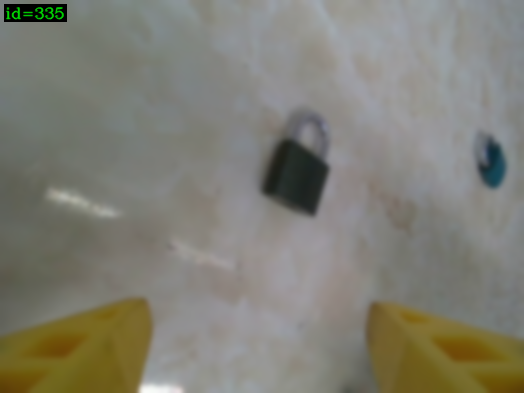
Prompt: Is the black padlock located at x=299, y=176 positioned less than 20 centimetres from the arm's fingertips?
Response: Yes.

